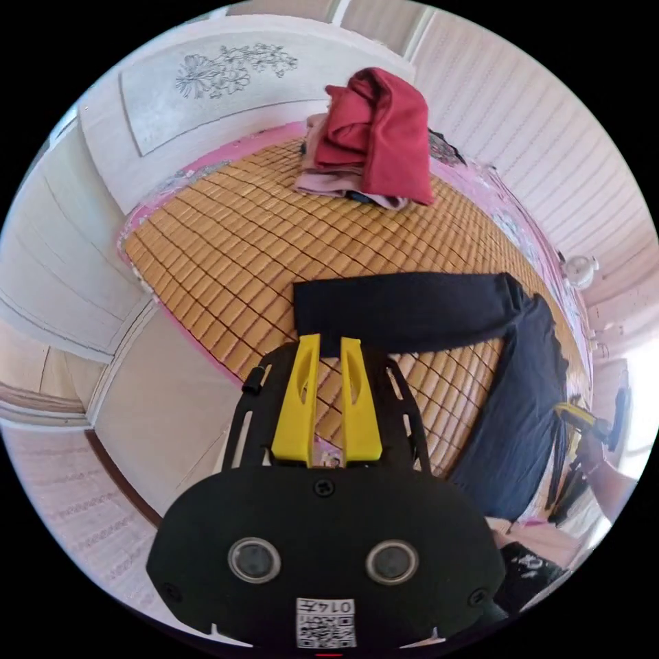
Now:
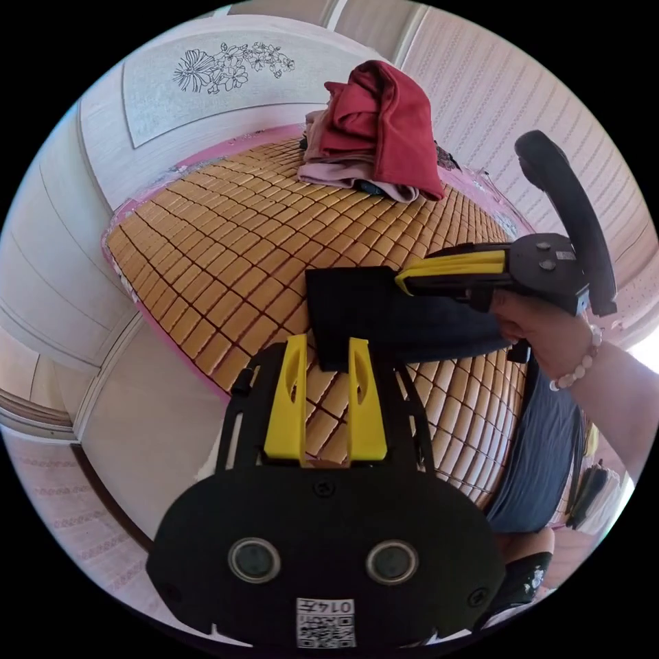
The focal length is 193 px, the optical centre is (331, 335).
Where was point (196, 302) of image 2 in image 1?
[210, 306]
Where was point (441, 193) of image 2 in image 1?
[430, 200]
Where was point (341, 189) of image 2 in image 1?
[334, 198]
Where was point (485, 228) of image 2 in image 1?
[478, 229]
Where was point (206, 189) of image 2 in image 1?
[212, 199]
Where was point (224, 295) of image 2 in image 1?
[231, 301]
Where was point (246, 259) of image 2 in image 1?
[249, 271]
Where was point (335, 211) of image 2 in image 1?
[325, 222]
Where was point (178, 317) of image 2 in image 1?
[196, 318]
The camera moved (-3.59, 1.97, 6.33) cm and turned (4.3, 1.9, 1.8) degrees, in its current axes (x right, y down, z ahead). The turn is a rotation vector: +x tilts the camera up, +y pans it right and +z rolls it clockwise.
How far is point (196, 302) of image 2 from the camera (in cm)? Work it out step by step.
Match in image 1: (210, 306)
Lens distortion: too large to triangulate
Estimated depth ≈ 18.8 cm
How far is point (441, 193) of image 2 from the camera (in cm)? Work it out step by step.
Match in image 1: (430, 200)
Lens distortion: too large to triangulate
Estimated depth ≈ 31.5 cm
